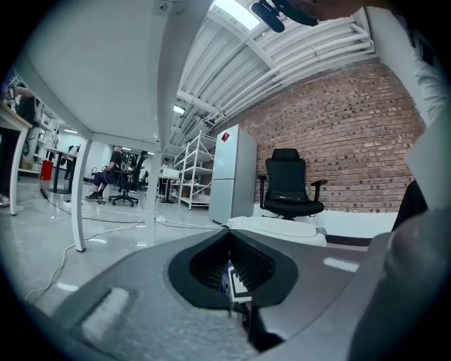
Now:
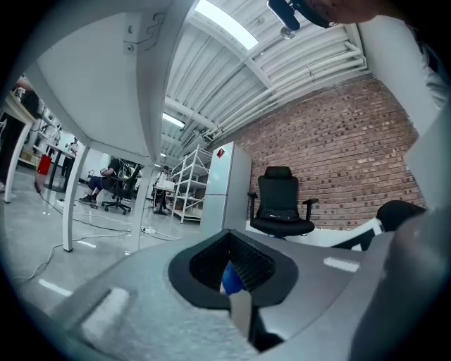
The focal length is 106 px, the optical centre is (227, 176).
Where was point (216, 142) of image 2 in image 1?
[219, 127]
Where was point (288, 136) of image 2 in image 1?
[294, 118]
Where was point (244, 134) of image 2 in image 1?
[247, 116]
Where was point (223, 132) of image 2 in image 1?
[225, 115]
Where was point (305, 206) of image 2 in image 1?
[313, 187]
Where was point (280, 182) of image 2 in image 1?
[288, 164]
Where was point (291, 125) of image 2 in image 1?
[297, 107]
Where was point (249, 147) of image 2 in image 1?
[254, 129]
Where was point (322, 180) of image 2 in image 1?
[329, 162]
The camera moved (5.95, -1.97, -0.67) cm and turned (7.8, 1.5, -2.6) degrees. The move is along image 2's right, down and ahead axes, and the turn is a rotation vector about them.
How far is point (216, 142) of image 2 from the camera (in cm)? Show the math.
In image 1: (219, 127)
Lens distortion: small
Corrected for the turn = (219, 127) rotated by (-7.8, -1.5, 2.6) degrees = (218, 143)
Disparity in x = 218 - 216 = 2 px, too small to triangulate
Depth by eye ≈ 337.3 cm
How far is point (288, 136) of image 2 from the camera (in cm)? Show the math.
In image 1: (294, 118)
Lens distortion: too large to triangulate
Depth by eye ≈ 149.9 cm
